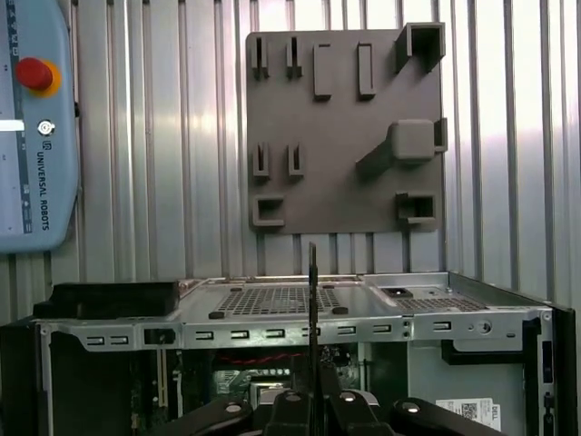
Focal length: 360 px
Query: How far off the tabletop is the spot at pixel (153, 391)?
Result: Approximately 1.8cm
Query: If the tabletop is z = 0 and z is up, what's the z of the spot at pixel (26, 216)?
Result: Approximately 2.8cm
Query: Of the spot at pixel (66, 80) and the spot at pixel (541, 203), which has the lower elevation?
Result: The spot at pixel (541, 203)
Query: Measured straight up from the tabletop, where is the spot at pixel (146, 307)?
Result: Approximately 14.9cm
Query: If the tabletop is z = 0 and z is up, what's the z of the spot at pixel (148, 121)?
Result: Approximately 0.0cm
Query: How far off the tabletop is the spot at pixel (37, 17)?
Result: Approximately 3.5cm
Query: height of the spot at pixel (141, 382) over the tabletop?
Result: Approximately 1.5cm
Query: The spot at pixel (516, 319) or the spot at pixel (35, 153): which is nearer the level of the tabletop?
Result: The spot at pixel (35, 153)
